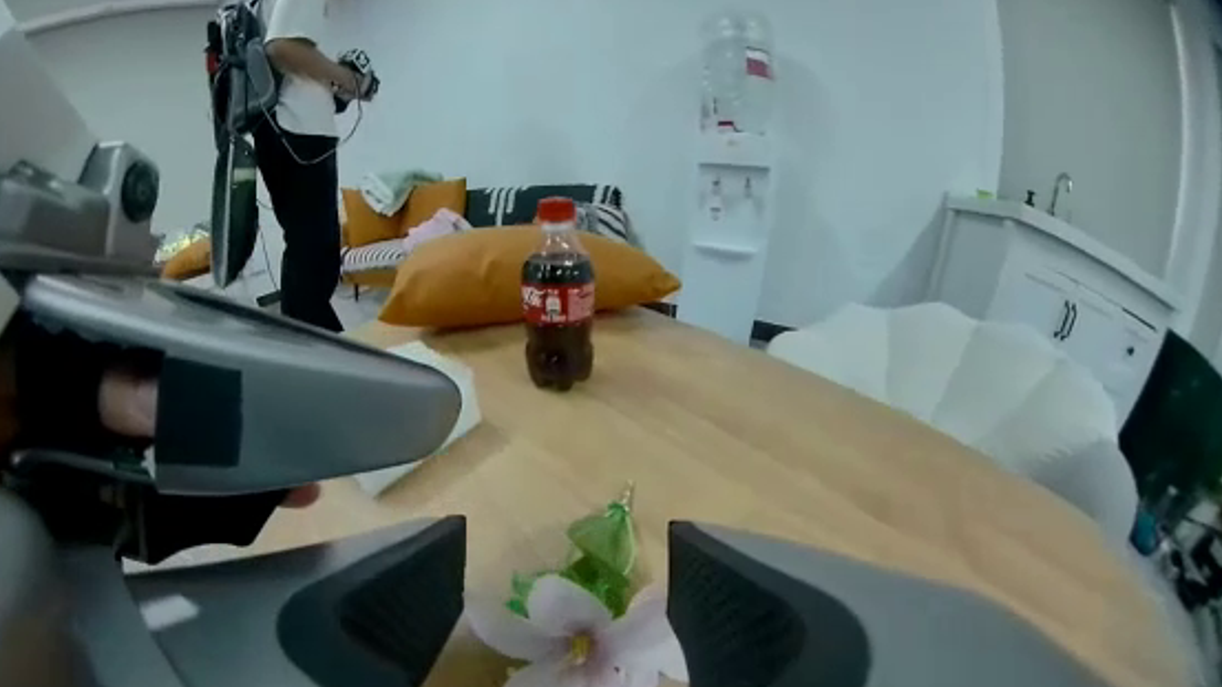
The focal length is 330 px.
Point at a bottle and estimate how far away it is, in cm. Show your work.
Position in the image: (560, 294)
Opposite edges: (557, 197), (557, 389)
Apparent size = 389 - 197 = 192 px
Actual size: about 15.5 cm
Distance from the camera = focal length * actual size / apparent size = 330 * 15.5 / 192 = 26.6 cm
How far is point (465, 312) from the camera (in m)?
0.373
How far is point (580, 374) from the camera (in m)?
0.289
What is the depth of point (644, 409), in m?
0.269
